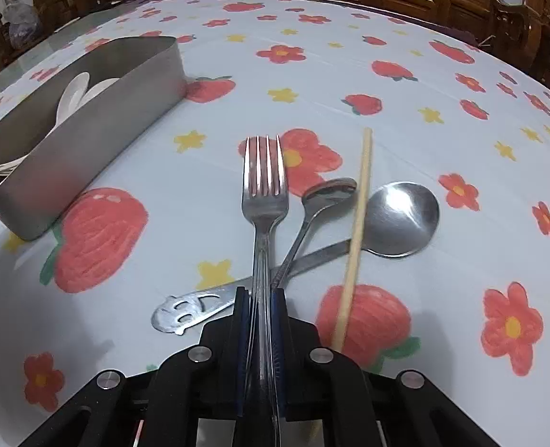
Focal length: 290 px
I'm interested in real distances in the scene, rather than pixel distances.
1. How much is the distance from the spot at pixel (410,336) to the spot at pixel (270,164)?
Around 4.9 inches.
2. Is the spot at pixel (186,127) less than 18 inches away from where the picture was taken? Yes or no?
Yes.
3. Based on this photo, what's the distance between the spot at pixel (161,338) and the spot at pixel (186,127)?
Around 6.4 inches.
4. Which is further into the scene, the spot at pixel (161,338) or the spot at pixel (199,15)?
The spot at pixel (199,15).
5. How far is the spot at pixel (91,34) from me, looking through this camera?
Around 18.5 inches.
